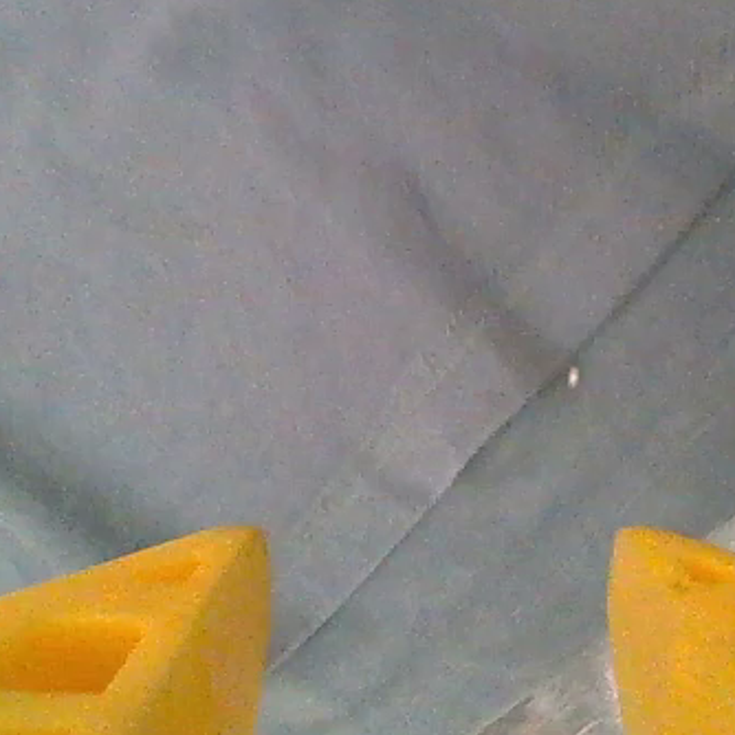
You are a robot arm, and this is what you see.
75 mm forward along the gripper axis — would that still leave it short of the t-shirt at <386, 51>? Reply YES or NO.

YES.

What move in the plane perpendicular to the gripper's axis makes the tool tip face the t-shirt at <386, 51> head-on?

Left 11 mm, up 31 mm.

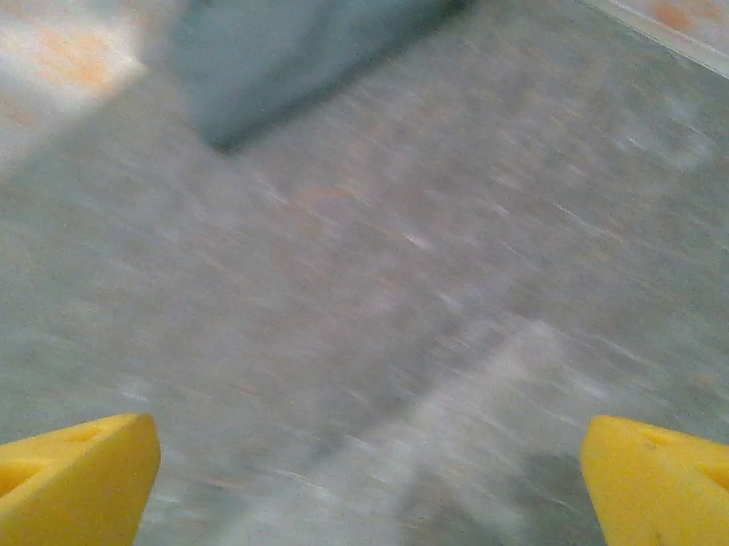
400 mm forward along the gripper axis — would that still leave it short of the t-shirt at <295, 46>? Reply YES or NO.

NO.

What move in the plane perpendicular to the gripper's axis makes the tool tip face the t-shirt at <295, 46> head-on?

Left 51 mm, up 78 mm.

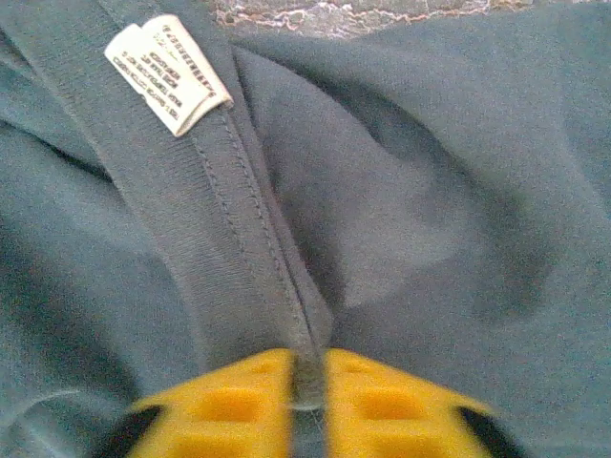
10 mm forward along the gripper axis — would that still leave it short of the pale tag at <167, 72>? Reply YES or NO.

YES.

What move in the plane perpendicular to the gripper's axis makes the tool tip face the pale tag at <167, 72> head-on?

Left 33 mm, up 67 mm.

